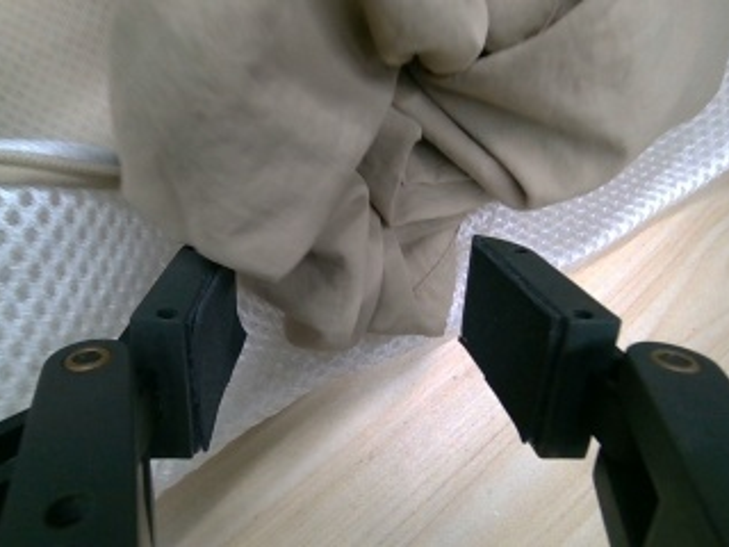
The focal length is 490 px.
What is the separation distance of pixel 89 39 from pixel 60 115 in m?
0.024

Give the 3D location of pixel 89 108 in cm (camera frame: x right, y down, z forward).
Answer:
(-8.0, -4.8, 13.5)

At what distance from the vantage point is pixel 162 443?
0.073 meters

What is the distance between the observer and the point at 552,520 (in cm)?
14.5

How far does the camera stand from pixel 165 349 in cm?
6.9

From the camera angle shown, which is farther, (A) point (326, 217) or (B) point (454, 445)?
(B) point (454, 445)

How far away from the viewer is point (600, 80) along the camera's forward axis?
3.35 inches

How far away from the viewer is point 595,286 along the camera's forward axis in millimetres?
166

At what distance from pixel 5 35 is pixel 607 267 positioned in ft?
0.644

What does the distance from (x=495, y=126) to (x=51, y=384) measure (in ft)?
0.270

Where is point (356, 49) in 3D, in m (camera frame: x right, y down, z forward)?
(-0.001, -0.035, 0.077)

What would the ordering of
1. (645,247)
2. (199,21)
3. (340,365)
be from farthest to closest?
1. (645,247)
2. (340,365)
3. (199,21)

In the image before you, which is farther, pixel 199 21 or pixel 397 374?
pixel 397 374

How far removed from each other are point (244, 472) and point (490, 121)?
0.334 ft

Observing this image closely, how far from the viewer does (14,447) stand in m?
0.062

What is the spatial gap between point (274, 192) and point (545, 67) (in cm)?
4.9

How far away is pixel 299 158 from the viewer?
7.6cm

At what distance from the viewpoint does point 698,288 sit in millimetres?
177

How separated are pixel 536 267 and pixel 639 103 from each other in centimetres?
3.3

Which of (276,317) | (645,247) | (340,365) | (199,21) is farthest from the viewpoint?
(645,247)

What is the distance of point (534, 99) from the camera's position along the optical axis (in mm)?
86

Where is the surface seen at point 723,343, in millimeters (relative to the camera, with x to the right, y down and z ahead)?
(118, 23, 174)

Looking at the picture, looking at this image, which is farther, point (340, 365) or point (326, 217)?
point (340, 365)
